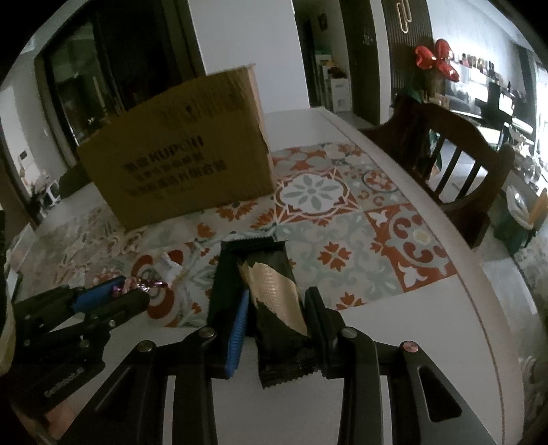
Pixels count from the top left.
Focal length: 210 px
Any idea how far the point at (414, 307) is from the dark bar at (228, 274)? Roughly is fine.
15 centimeters

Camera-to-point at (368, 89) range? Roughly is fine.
213 centimeters

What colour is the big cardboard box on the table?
The cardboard box is brown.

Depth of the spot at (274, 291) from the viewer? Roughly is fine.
12 centimeters

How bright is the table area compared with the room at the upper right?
Dimmer than the upper right

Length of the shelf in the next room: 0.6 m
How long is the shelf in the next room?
The shelf in the next room is 0.6 m long.

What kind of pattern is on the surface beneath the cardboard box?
A patchwork of ornate floral tile designs

